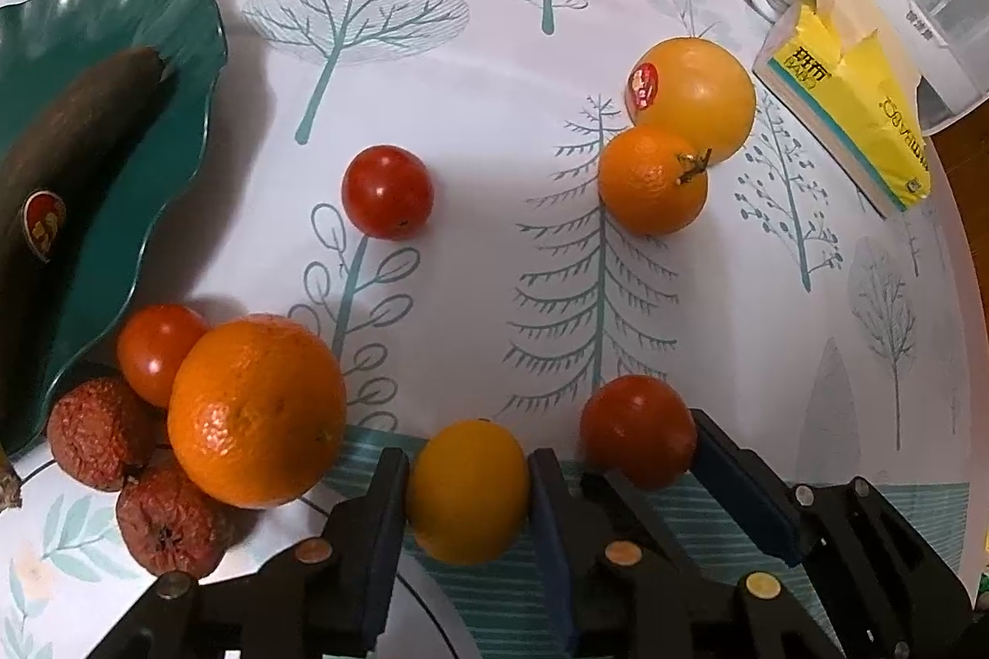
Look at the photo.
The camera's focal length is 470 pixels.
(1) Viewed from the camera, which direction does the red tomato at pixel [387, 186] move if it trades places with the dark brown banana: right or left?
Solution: left
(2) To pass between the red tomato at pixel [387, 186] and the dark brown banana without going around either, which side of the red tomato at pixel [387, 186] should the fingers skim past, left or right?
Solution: left
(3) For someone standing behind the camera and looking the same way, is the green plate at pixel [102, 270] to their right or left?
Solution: left
